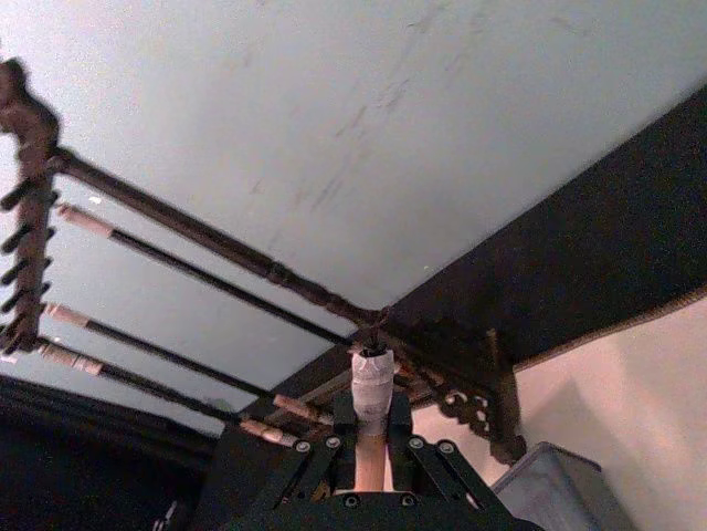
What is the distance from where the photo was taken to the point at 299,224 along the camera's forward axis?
1.552 feet

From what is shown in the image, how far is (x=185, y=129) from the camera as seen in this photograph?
396 millimetres

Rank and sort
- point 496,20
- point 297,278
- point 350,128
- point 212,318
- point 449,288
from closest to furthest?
point 297,278 < point 496,20 < point 350,128 < point 449,288 < point 212,318

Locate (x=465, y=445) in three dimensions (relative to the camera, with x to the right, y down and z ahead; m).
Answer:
(0.091, 0.143, 0.345)

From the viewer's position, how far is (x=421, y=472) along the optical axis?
0.454ft

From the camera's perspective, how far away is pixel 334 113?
0.36 m

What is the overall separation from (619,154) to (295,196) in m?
0.29

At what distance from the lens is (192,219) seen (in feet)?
0.77

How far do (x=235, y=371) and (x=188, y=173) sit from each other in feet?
1.48

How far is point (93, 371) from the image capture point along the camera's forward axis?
14.70 inches

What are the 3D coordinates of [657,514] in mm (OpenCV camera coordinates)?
(153, 124, 215)

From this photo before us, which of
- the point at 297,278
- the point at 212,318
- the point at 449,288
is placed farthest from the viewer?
the point at 212,318

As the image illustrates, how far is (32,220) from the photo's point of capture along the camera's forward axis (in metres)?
0.24

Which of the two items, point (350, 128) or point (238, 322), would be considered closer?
point (350, 128)

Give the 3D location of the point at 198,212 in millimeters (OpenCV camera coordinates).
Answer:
(-168, -58, 478)

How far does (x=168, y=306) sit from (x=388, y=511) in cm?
60.7

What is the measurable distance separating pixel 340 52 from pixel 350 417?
27.5cm

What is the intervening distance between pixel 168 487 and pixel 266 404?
422 mm

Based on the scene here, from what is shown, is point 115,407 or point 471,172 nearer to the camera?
point 471,172

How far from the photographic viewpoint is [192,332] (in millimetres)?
693

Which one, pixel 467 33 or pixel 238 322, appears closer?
pixel 467 33

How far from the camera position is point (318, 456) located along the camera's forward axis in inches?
5.42

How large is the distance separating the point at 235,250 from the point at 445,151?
0.22m
